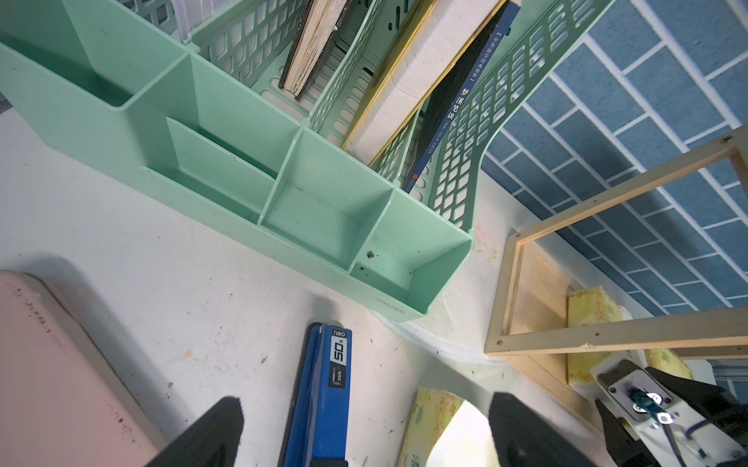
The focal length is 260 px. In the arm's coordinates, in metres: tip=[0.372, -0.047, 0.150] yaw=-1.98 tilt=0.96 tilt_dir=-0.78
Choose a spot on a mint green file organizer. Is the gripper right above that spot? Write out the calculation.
Mint green file organizer: pixel (324, 226)
Going straight down, the gripper lands at: (286, 382)
Error right in the image ≈ 0.015 m
Error up in the image ≈ 0.120 m
Image right, in the arm's axes = (cos(yaw), sin(yaw)) = (cos(-1.98), sin(-1.98)) = (-0.398, -0.917)
Image up, in the arm's axes = (-sin(yaw), cos(yaw)) = (0.917, -0.398)
Move = error right · image right + error up · image up = 0.015 · (-0.398, -0.917) + 0.120 · (0.917, -0.398) = (0.104, -0.062) m
New position = tip + move = (0.372, -0.047) + (0.104, -0.062) = (0.476, -0.109) m
Length of the move = √(0.104² + (-0.062)²) = 0.121 m
Lined up (within 0.02 m)? 0.121 ≥ 0.02, so no
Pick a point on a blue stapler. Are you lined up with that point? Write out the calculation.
Blue stapler: pixel (324, 396)
Going straight down, the gripper lands at: (286, 382)
Error right in the image ≈ 0.017 m
Error up in the image ≈ -0.007 m
Image right, in the arm's axes = (cos(yaw), sin(yaw)) = (cos(-1.98), sin(-1.98)) = (-0.398, -0.917)
Image up, in the arm's axes = (-sin(yaw), cos(yaw)) = (0.917, -0.398)
Move = error right · image right + error up · image up = 0.017 · (-0.398, -0.917) + (-0.007) · (0.917, -0.398) = (-0.013, -0.013) m
New position = tip + move = (0.372, -0.047) + (-0.013, -0.013) = (0.359, -0.060) m
Length of the move = √((-0.013)² + (-0.013)²) = 0.018 m
Lined up (within 0.02 m)? 0.018 < 0.02, so yes
